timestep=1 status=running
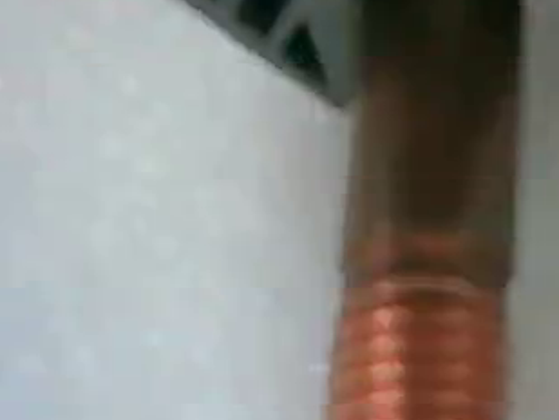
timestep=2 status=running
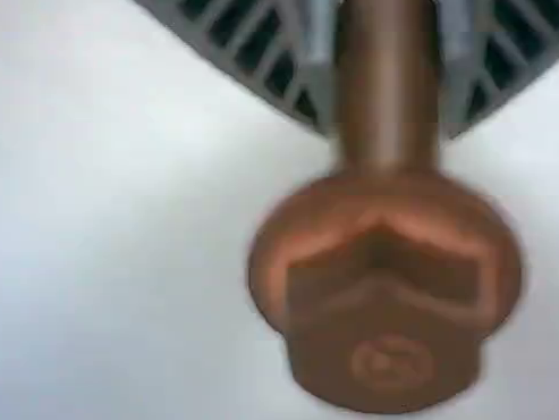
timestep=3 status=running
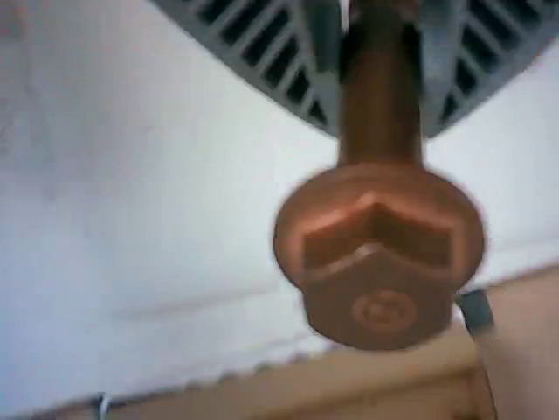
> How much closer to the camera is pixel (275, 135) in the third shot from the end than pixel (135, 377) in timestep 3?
18.8 centimetres
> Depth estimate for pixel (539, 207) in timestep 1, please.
13.1 centimetres
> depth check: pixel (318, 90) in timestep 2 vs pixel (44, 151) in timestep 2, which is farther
pixel (44, 151) in timestep 2
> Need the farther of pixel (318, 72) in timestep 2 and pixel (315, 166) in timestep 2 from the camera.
pixel (315, 166) in timestep 2
